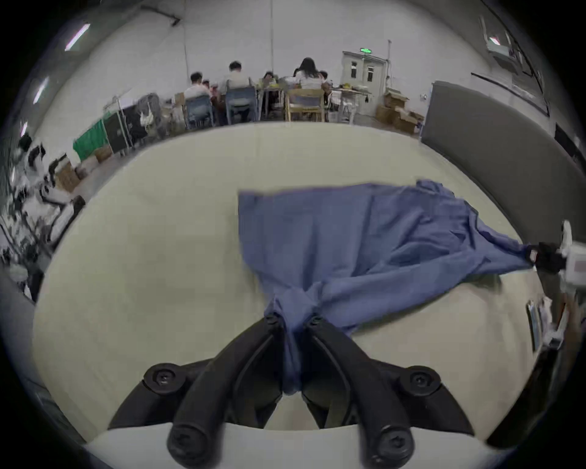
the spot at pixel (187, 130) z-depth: 2.747 m
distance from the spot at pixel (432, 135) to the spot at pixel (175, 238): 1.439 m
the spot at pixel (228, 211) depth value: 0.306 m
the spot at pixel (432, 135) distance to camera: 0.793 m
